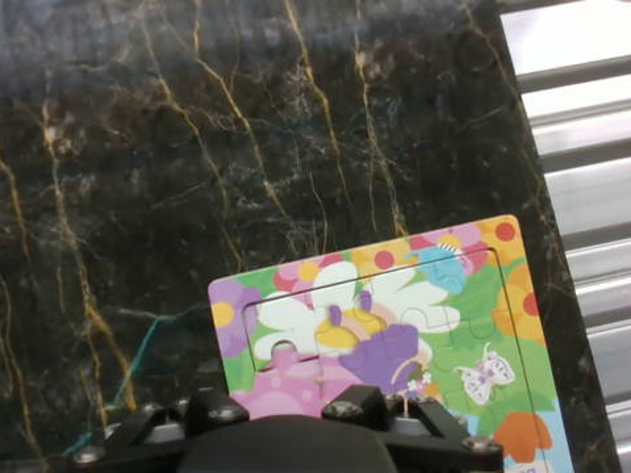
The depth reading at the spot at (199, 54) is 11 inches.
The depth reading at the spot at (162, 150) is 11 inches.
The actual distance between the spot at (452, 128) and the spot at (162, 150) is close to 5 inches.
